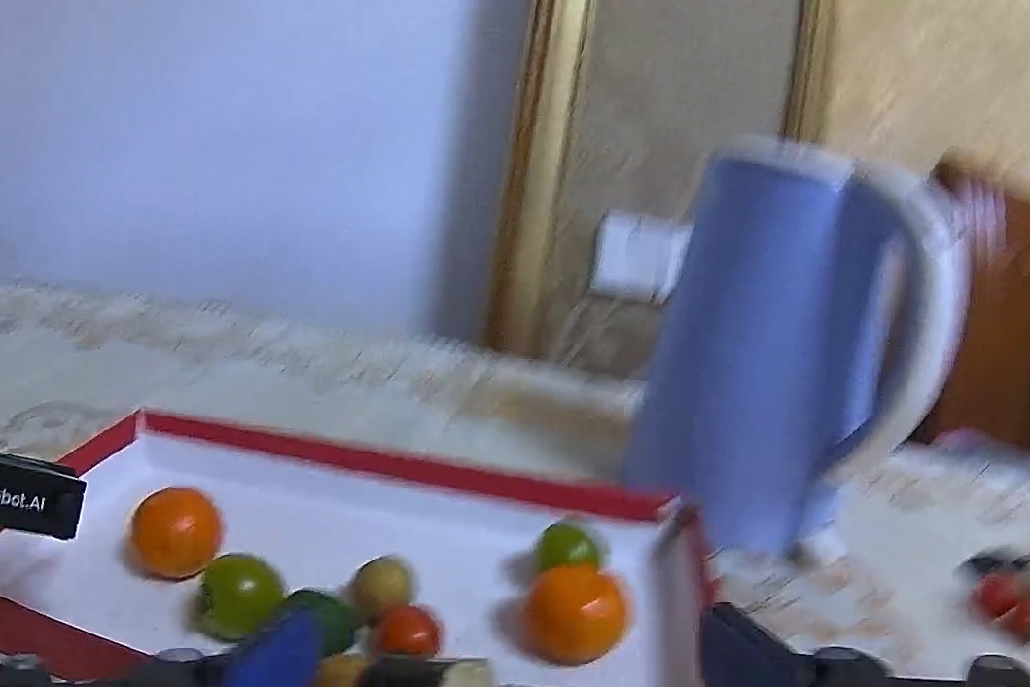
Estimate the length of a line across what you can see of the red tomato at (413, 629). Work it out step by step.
Actual size ≈ 2.4 cm
Edge pixels: (377, 627), (440, 632)
Size in the image = sqrt((440 - 377)^2 + (632 - 627)^2) = 63 px
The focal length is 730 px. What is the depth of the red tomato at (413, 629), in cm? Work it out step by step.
Depth = focal length * actual size / size in the image = 730 * 2.4 / 63 = 27.8 cm
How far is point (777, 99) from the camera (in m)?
0.848
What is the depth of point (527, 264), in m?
0.905
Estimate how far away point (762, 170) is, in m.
0.364
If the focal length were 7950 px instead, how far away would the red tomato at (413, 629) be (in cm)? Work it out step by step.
Depth = focal length * actual size / size in the image = 7950 * 2.4 / 63 = 302.9 cm
